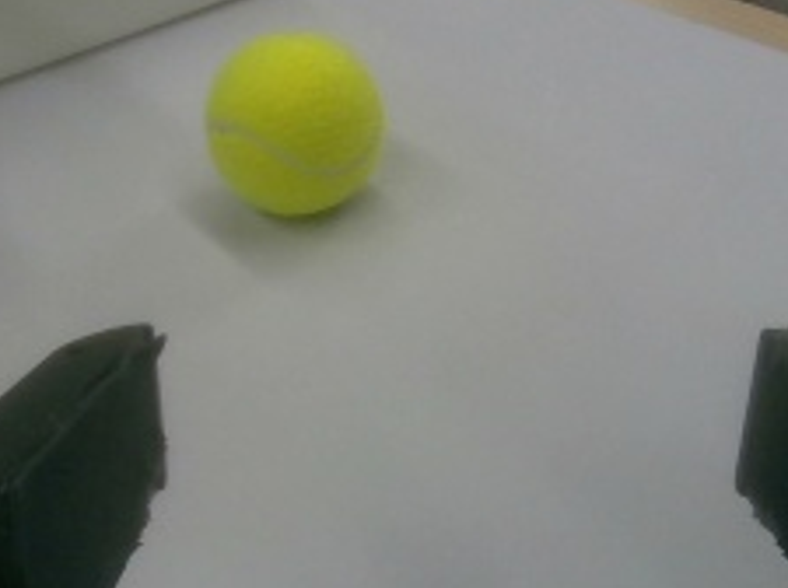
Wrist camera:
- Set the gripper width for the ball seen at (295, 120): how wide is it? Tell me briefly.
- roughly 6.5cm
